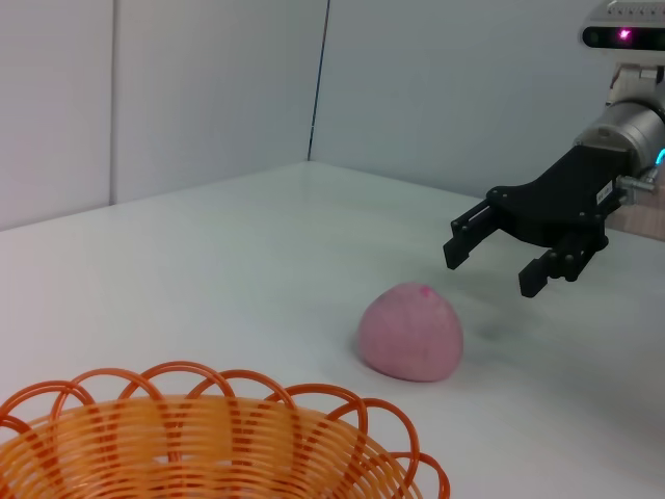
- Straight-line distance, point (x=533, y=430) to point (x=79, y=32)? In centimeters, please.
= 43.4
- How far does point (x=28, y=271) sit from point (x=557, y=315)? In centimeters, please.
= 38.3
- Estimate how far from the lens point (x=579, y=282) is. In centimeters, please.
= 56.1
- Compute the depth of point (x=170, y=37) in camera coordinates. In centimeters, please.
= 58.5
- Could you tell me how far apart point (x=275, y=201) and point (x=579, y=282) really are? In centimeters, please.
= 31.2
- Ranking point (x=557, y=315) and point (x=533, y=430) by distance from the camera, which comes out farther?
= point (x=557, y=315)
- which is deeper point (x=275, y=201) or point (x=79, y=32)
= point (x=275, y=201)
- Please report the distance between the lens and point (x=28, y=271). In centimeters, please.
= 43.7
